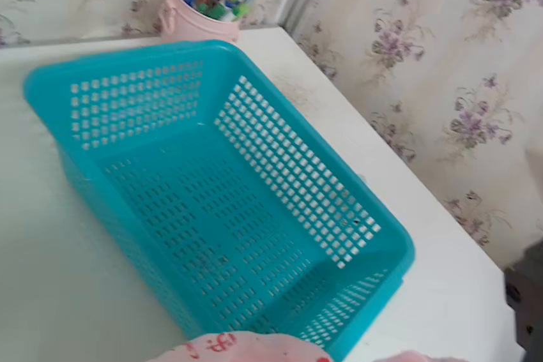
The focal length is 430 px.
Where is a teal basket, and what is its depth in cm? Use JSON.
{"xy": [263, 244], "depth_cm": 51.4}
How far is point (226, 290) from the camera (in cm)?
45.5
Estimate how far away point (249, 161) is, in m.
0.570
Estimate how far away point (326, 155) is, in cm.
51.9
